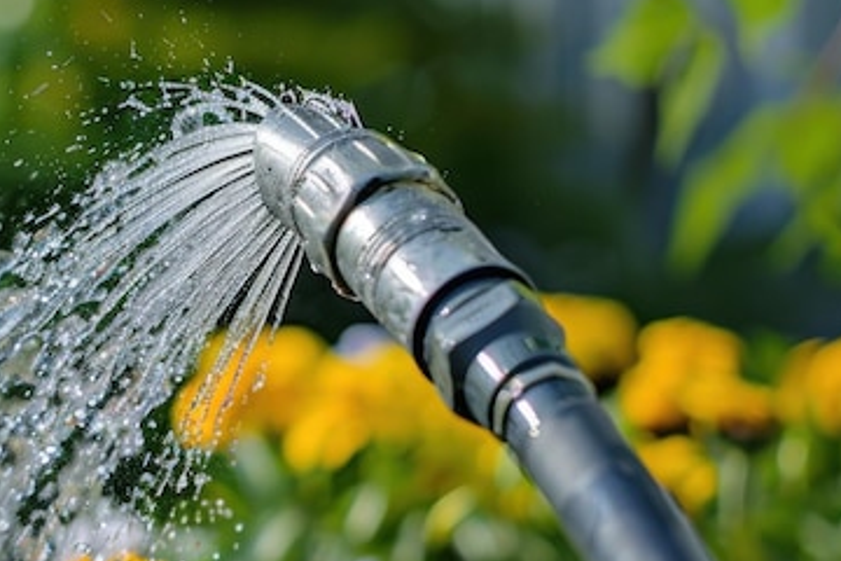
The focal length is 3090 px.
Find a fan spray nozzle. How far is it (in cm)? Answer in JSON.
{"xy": [409, 258], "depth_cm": 63.8}
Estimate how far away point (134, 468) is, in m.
0.829
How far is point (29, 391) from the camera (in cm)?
84.7
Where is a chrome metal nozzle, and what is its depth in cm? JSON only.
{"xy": [328, 176], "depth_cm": 66.4}
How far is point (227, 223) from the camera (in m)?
0.764
